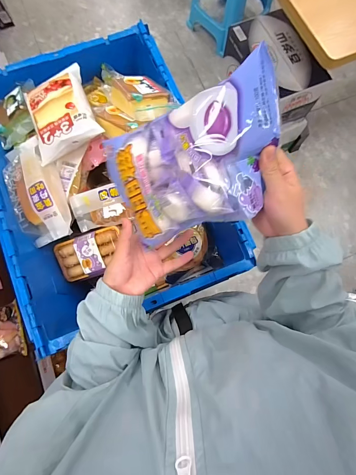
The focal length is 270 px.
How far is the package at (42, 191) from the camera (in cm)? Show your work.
Edges: (21, 144), (53, 241)
Real span: about 20.8 cm
Span in the image = sqrt((53 - 21)^2 + (241 - 144)^2) = 102 px
Depth = focal length * real span / span in the image = 270 * 20.8 / 102 = 55.1 cm
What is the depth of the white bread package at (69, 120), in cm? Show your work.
Edges: (47, 80), (73, 150)
Real span: about 14.9 cm
Span in the image = sqrt((73 - 47)^2 + (150 - 80)^2) = 75 px
Depth = focal length * real span / span in the image = 270 * 14.9 / 75 = 53.6 cm
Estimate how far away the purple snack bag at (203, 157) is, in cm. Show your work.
Edges: (113, 183), (276, 80)
Real span: about 20.4 cm
Span in the image = sqrt((276 - 113)^2 + (183 - 80)^2) = 193 px
Depth = focal length * real span / span in the image = 270 * 20.4 / 193 = 28.5 cm
